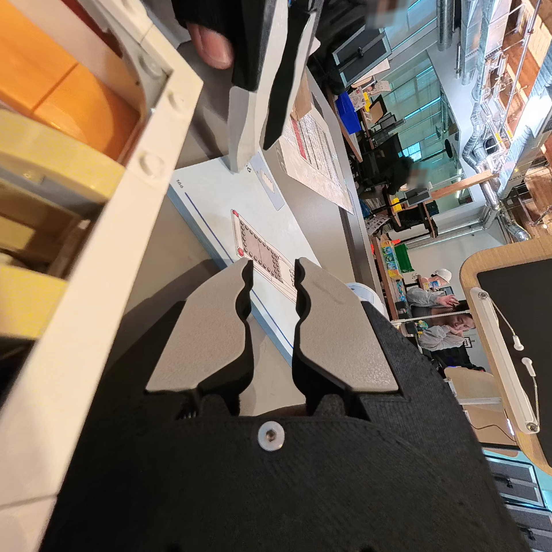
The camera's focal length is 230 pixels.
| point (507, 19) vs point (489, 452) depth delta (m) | 2.1 |
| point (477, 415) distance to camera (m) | 1.4 |
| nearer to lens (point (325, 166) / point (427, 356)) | point (325, 166) |
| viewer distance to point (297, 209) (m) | 0.3 |
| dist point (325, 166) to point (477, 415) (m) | 1.8 |
